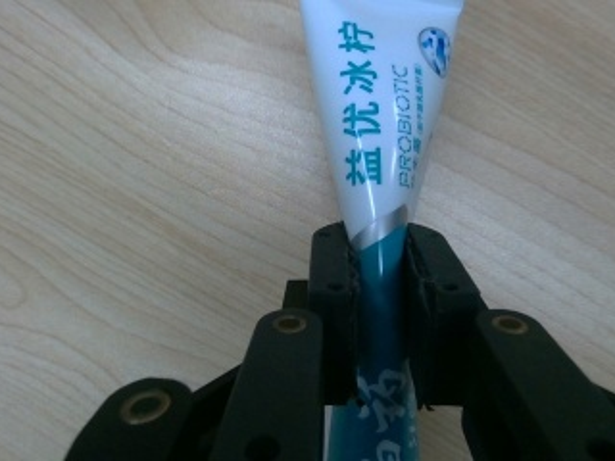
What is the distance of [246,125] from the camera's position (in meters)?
0.137

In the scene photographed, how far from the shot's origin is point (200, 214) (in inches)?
5.40

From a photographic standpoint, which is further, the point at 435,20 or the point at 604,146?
the point at 604,146

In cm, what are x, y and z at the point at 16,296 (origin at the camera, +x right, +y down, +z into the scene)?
(-9.4, 2.2, 14.2)

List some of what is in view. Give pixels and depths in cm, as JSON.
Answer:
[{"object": "flattened tube", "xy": [383, 106], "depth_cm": 8.9}]

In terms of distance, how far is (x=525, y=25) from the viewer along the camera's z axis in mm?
129

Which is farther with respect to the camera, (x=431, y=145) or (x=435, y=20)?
(x=431, y=145)

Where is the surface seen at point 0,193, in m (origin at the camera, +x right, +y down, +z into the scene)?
(-0.100, -0.012, 0.143)

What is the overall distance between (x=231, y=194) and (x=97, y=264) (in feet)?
0.161

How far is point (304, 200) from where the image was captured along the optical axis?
0.441 ft

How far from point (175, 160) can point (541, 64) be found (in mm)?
121

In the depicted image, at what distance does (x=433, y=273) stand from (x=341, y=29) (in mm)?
56

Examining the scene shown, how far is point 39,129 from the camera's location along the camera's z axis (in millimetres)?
143

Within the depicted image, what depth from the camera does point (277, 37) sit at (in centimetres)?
13.6

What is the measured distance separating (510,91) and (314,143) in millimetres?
65

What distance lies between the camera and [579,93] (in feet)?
0.415

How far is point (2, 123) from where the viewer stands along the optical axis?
5.67 inches
